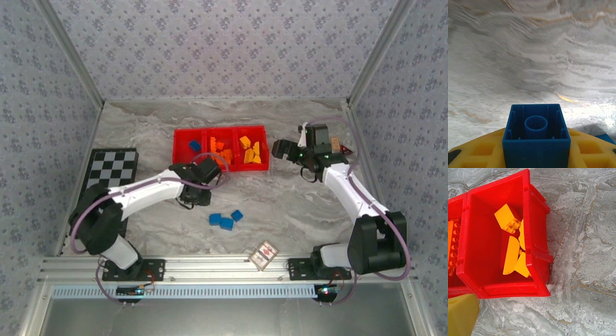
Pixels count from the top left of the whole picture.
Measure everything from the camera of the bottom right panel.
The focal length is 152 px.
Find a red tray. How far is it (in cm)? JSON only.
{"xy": [537, 238], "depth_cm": 22.2}
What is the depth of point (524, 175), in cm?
21.6
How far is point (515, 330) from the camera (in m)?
0.25
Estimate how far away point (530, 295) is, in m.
0.22
